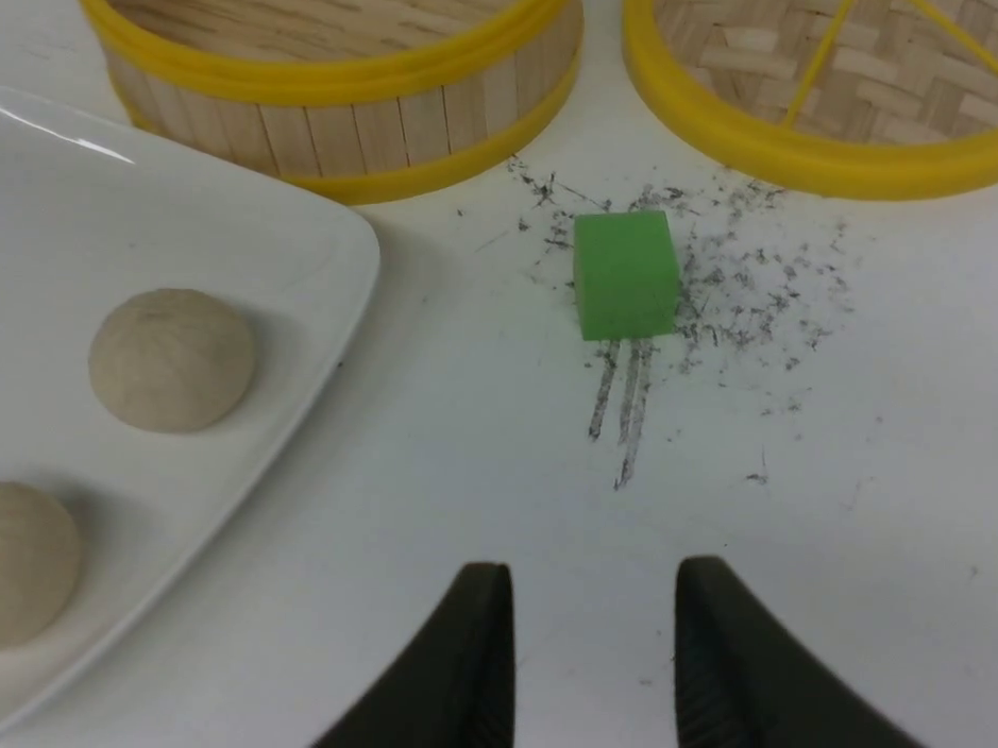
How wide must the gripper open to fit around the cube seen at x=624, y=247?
37 mm
